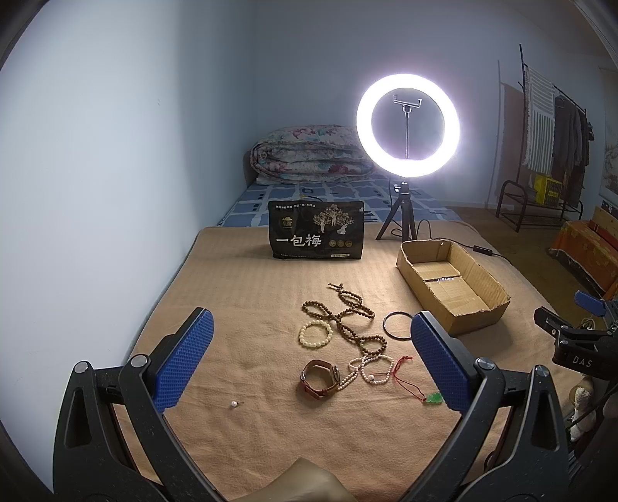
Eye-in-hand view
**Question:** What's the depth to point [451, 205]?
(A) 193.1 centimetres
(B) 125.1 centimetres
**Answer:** A

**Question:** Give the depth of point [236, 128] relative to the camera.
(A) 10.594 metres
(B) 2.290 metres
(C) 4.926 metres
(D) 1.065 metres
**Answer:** D

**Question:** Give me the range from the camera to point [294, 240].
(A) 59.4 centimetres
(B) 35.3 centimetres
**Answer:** A

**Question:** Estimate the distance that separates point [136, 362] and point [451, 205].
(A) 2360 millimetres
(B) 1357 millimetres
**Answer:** A

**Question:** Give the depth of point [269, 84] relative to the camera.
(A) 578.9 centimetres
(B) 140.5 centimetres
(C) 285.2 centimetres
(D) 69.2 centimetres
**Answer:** B

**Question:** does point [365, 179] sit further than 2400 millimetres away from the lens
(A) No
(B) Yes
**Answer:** A

